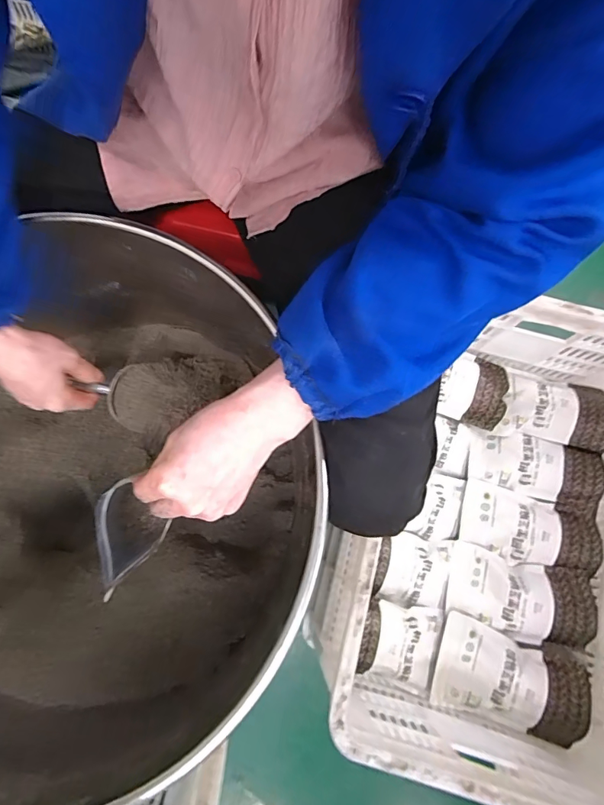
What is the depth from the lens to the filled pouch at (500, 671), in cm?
65.4
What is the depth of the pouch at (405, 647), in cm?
66.1
